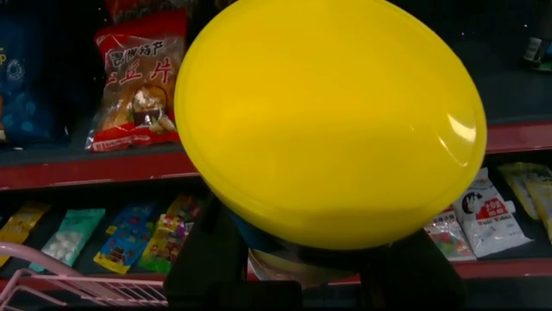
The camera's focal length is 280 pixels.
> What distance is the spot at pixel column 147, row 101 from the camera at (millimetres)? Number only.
452
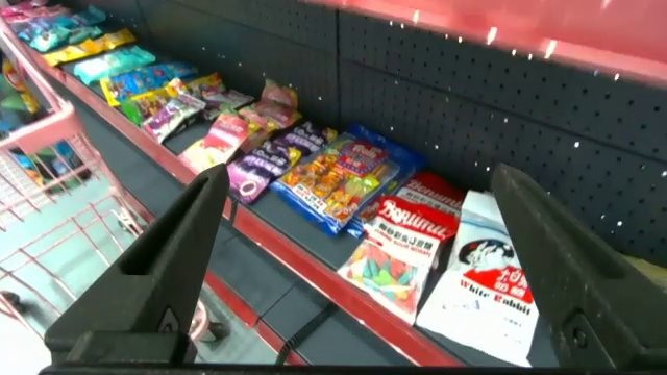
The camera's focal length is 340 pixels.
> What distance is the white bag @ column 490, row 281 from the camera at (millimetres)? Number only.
452
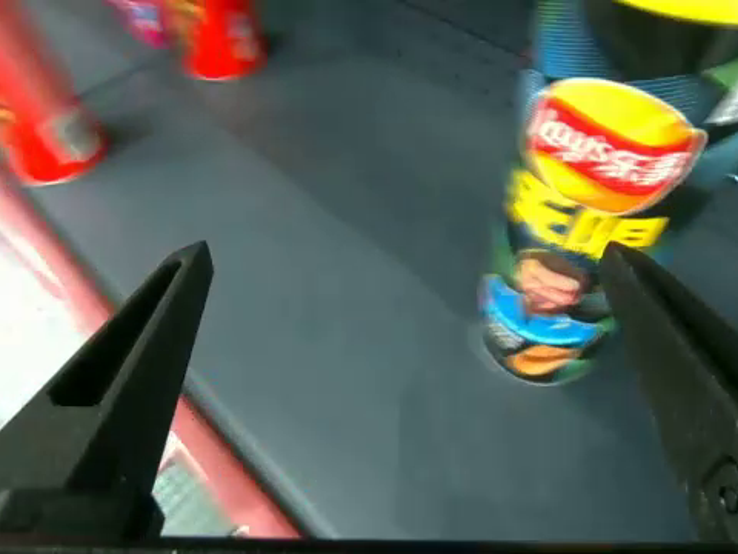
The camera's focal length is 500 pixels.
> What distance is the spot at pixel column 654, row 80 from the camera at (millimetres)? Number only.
116
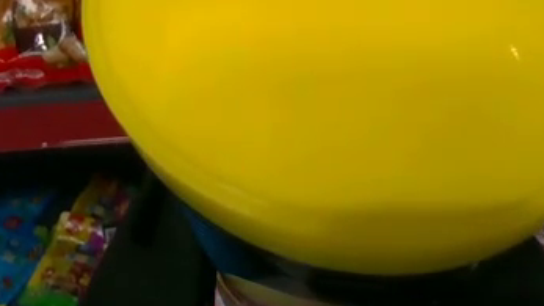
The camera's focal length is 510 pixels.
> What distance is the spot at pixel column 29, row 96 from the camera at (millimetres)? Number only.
446
